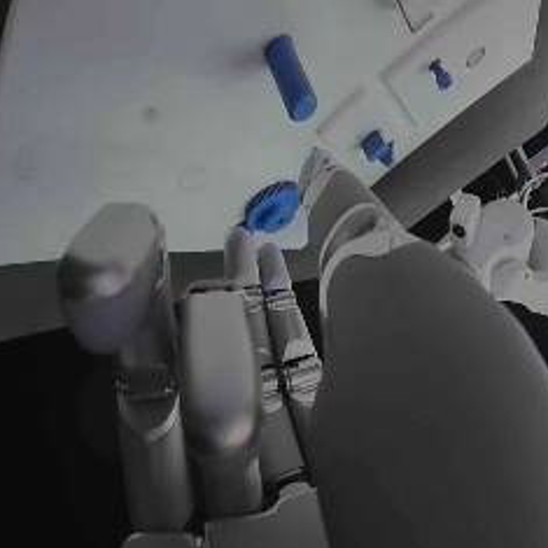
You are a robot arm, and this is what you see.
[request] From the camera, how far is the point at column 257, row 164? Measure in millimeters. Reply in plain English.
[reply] Somewhere near 250 mm.
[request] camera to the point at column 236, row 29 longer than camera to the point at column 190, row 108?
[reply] no
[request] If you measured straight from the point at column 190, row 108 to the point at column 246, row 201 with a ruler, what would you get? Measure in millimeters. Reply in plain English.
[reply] Estimated: 127 mm.
